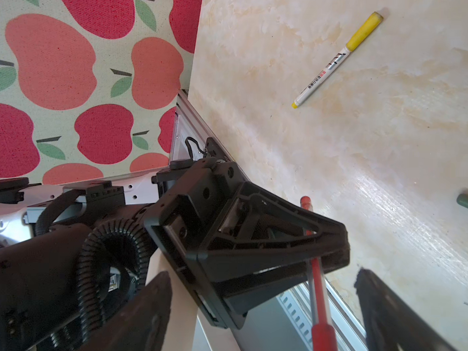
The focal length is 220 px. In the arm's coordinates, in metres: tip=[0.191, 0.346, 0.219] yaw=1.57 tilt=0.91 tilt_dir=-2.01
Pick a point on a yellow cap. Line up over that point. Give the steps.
Yellow cap: at (374, 21)
Going straight down, the gripper lands at: (318, 247)
Offset right in the image: about -0.042 m (as if seen from straight overhead; perspective puts the point's pixel right of the landing spot)
Offset up in the image: about 0.162 m
Image right, in the arm's axes = (cos(yaw), sin(yaw)) = (cos(1.57), sin(1.57)) = (0.001, 1.000)
Image up, in the arm's axes = (-sin(yaw), cos(yaw)) = (-1.000, 0.001)
Move = offset right * image right + offset up * image up = -0.042 * (0.001, 1.000) + 0.162 * (-1.000, 0.001) = (-0.162, -0.042) m
New position = tip + move = (0.191, 0.346) + (-0.162, -0.042) = (0.029, 0.304) m
Distance to move = sqrt((-0.162)^2 + (-0.042)^2) = 0.167 m
Already lined up (within 0.02 m)? 0.167 >= 0.02, so no
